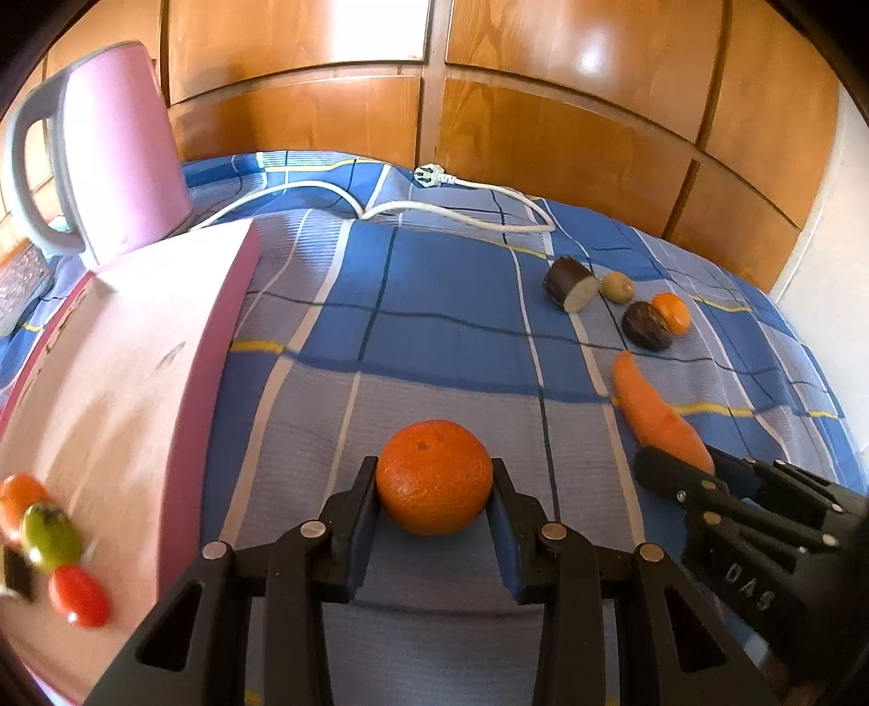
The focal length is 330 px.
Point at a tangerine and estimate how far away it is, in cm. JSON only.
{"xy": [433, 476], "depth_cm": 9.2}
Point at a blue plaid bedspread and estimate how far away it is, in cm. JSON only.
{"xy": [434, 303], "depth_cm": 20.0}
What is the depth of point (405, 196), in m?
0.307
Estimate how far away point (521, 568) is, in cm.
6.7
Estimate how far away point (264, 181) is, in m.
0.329
